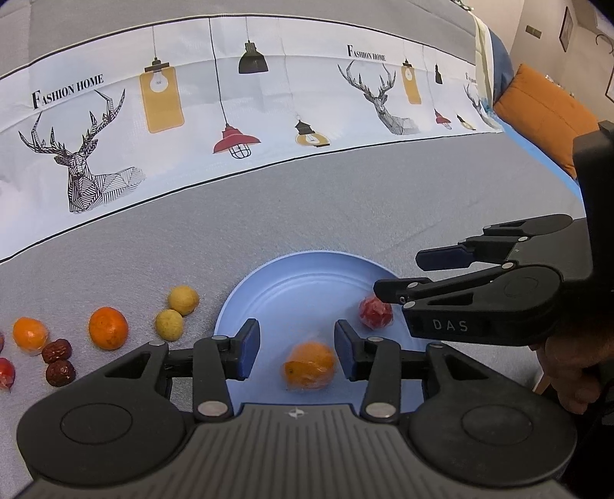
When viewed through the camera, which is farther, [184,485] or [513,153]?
[513,153]

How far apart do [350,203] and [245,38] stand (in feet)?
1.175

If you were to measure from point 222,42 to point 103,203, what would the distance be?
1.091 feet

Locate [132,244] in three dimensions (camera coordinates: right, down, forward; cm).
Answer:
(-19.2, -1.3, 28.9)

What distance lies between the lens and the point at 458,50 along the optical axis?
2.322ft

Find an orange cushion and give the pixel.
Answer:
[544, 114]

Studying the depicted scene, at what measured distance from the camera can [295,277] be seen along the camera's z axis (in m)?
0.279

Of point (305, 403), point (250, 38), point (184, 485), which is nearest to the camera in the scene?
point (184, 485)

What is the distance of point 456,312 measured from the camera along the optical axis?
0.120 meters

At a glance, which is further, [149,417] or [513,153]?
[513,153]

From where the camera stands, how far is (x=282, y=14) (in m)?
0.405

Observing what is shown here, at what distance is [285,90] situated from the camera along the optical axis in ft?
1.535

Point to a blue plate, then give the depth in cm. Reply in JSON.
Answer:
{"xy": [291, 285], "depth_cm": 27.6}

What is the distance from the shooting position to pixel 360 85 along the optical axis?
1.817 feet

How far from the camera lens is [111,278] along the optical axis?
25.7cm

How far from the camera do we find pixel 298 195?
0.382 m

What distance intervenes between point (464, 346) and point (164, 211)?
0.387 m

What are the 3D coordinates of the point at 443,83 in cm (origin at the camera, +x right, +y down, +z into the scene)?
(46.4, -55.7, 71.0)

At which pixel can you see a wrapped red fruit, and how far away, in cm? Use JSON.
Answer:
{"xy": [375, 312], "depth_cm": 24.9}

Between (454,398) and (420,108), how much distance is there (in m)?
0.805
